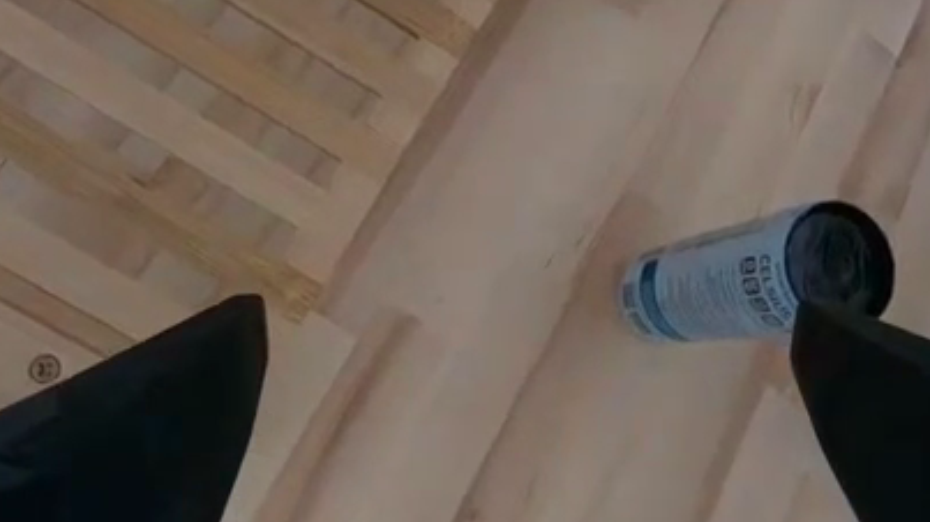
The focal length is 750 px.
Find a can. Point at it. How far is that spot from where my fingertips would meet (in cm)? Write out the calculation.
Where the fingertips would meet: at (552, 341), depth: about 11.0 cm
Can: at (753, 271), depth: about 32.1 cm
Ahead = object depth - fingertip depth = 32.1 - 11.0 = 21.1 cm
Right of the fingertips: about 10.6 cm
Down from the fingertips: about 0.7 cm
Total distance = sqrt(ahead^2 + right^2 + down^2) = sqrt(21.1^2 + 10.6^2 + 0.7^2) = 23.6 cm
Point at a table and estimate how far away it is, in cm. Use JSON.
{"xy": [525, 412], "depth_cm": 42.3}
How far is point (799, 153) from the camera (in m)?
0.511
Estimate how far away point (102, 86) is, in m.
0.234
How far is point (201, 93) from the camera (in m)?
0.249
